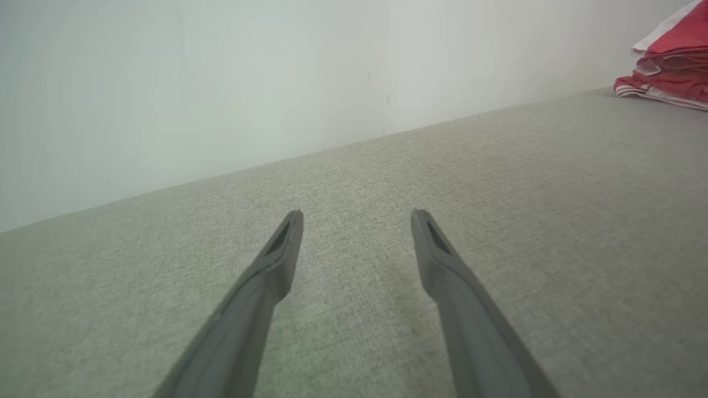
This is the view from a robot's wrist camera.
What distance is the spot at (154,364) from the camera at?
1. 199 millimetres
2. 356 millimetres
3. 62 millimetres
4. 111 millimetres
4

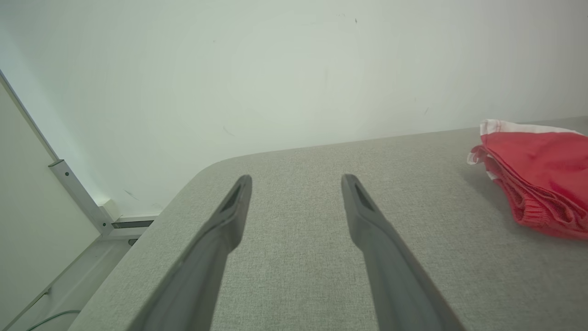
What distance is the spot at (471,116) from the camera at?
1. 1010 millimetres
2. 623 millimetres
2

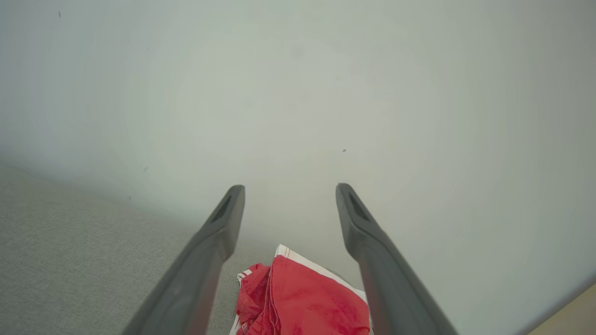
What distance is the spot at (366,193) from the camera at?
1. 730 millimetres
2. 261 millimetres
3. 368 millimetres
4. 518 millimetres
4

